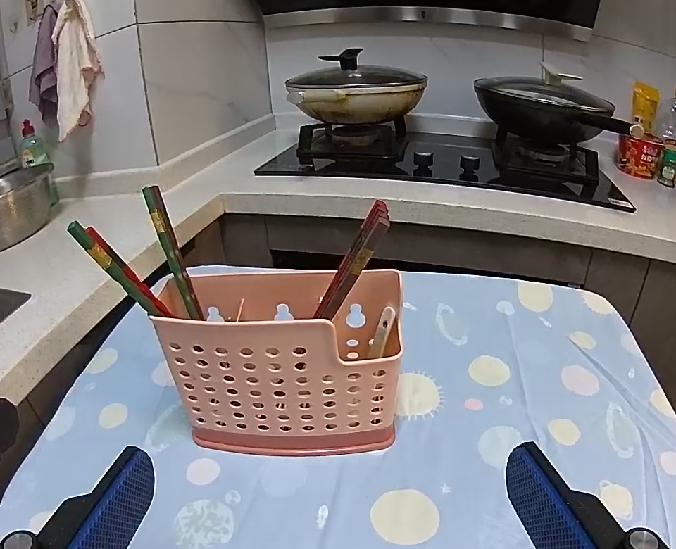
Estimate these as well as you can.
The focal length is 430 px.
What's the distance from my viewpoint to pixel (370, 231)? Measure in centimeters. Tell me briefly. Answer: That's 25.7 cm.
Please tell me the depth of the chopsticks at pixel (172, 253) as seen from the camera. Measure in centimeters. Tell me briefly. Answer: It's 32.4 cm away.
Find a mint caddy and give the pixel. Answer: There isn't a mint caddy in this view.
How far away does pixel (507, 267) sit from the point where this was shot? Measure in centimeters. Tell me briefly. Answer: I'd say 71.9 cm.
